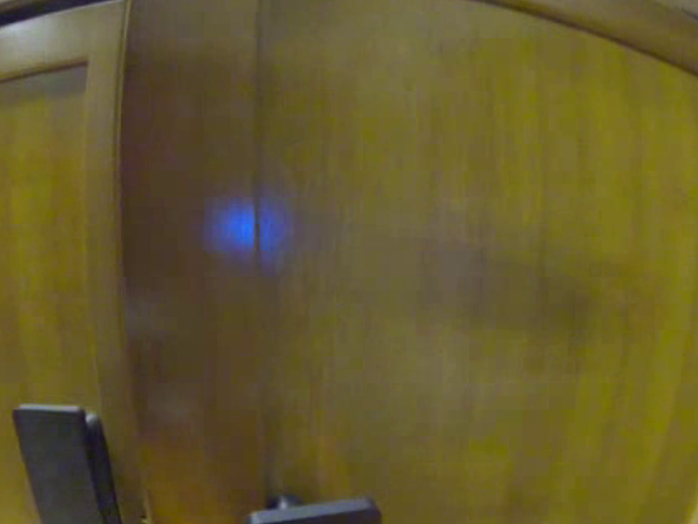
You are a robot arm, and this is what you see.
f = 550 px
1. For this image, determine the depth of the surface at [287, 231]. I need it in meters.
approximately 0.128 meters
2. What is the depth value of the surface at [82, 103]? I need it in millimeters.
approximately 128 millimeters
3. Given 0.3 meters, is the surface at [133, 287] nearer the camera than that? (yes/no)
yes
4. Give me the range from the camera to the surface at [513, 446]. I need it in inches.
approximately 5.8 inches
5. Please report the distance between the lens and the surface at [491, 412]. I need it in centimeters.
approximately 14.3 centimeters
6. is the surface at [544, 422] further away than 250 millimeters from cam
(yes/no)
no
